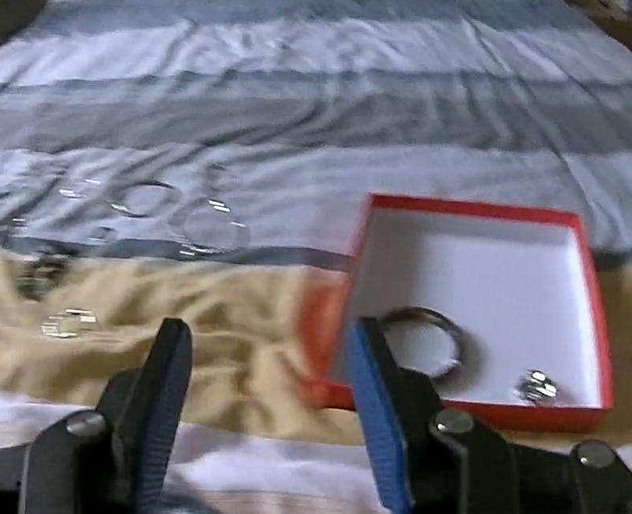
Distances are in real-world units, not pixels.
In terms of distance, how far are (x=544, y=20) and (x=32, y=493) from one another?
1272 millimetres

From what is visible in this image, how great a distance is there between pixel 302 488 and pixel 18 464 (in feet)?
0.787

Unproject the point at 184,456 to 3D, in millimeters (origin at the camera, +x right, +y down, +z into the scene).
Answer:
(-84, 136, 301)

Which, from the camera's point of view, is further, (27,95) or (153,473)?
(27,95)

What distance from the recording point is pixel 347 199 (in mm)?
507

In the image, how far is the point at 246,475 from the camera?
0.941ft

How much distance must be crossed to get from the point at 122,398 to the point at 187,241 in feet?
1.282

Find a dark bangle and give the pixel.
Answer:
[424,344]

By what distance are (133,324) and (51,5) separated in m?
1.443

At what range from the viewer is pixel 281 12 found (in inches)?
42.11

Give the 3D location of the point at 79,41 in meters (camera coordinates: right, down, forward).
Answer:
(-0.577, -0.522, 1.015)

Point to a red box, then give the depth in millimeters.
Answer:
(591, 305), 350 millimeters

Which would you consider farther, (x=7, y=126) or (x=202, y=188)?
(x=7, y=126)

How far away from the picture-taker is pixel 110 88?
0.755 m

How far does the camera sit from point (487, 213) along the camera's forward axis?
1.432 ft

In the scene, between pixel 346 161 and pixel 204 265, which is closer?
pixel 204 265

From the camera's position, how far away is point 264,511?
268 mm

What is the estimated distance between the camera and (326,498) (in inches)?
10.60

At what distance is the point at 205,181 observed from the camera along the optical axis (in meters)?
0.539
